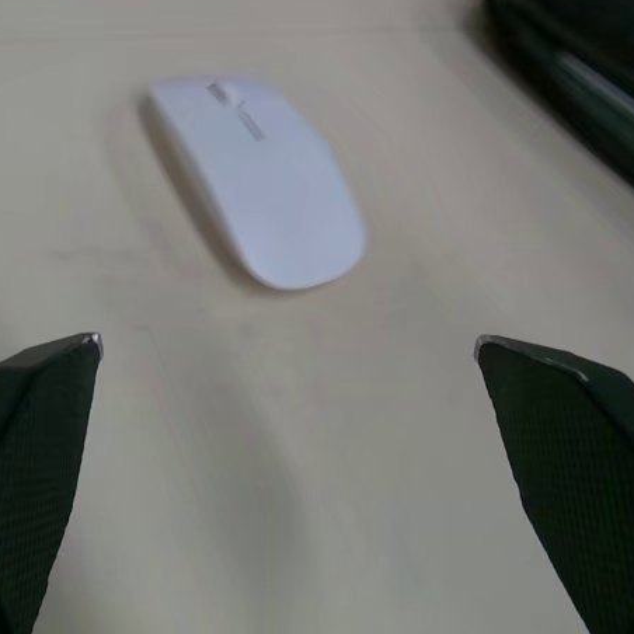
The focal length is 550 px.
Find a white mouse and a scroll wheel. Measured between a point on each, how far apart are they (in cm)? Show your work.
White mouse: pixel (268, 176), depth ≈ 21.8 cm
Scroll wheel: pixel (225, 91), depth ≈ 24.2 cm
Offset across the image ≈ 4.6 cm
Depth offset = 24.2 - 21.8 = 2.4 cm
Distance = √(offset across the image² + depth offset²) = √(4.6² + 2.4²) = 5.2 cm
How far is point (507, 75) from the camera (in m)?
0.344
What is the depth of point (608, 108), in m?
0.309
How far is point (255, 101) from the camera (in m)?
0.247
